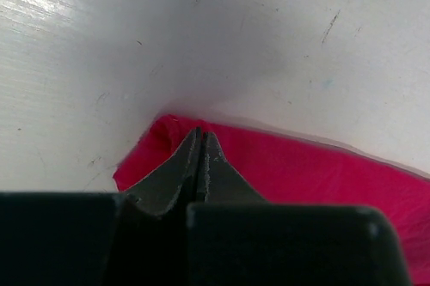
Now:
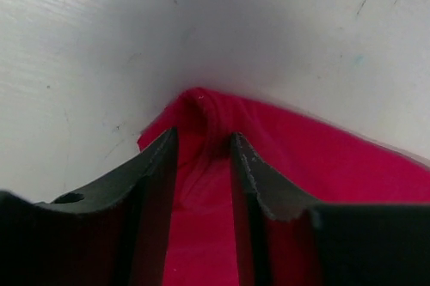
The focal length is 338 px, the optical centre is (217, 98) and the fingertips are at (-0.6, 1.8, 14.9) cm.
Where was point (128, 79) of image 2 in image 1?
[99, 116]
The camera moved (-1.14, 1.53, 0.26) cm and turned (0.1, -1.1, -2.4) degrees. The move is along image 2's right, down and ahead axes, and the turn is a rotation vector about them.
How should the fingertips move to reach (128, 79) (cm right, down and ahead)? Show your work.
In image 1: (99, 116)
Lens distortion: small
With the camera's turn undone = (99, 116) rotated by (-0.1, 1.1, 2.4) degrees = (106, 112)
Shift in y = 112 - 79 = 33 px
Pixels from centre = 112 - 98 = 14 px
Depth = (focal length * move down - pixels from centre * move ahead) / shift = (338 * 1.53 - 14 * 0.26) / 33 = (517.14 - 3.64) / 33 = 513.5 / 33 = 15.6 cm
Right of the camera = (x - centre x) * depth / focal length = (128 - 217) * 15.6 / 338 = -4.1 cm
Down from the camera = (y - centre y) * depth / focal length = (79 - 98) * 15.6 / 338 = -0.9 cm
Offset = (right, down, depth) - fingertips = (-4.1, -0.9, 15.6) - (-0.6, 1.8, 14.9) = (-3.5, -2.7, 0.7) cm
Is that point where the fingertips would close? no
